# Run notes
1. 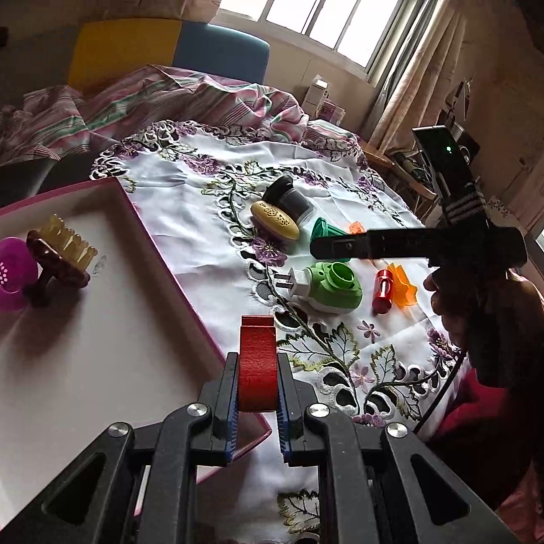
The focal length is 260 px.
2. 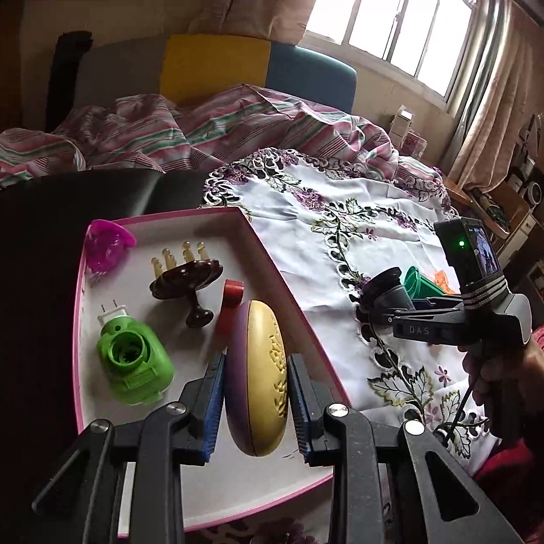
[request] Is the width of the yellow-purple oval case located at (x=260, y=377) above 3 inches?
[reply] No.
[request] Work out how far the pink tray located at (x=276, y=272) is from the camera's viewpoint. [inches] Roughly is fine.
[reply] 10 inches.
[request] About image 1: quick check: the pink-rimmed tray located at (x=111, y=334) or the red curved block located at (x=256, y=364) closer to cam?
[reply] The red curved block.
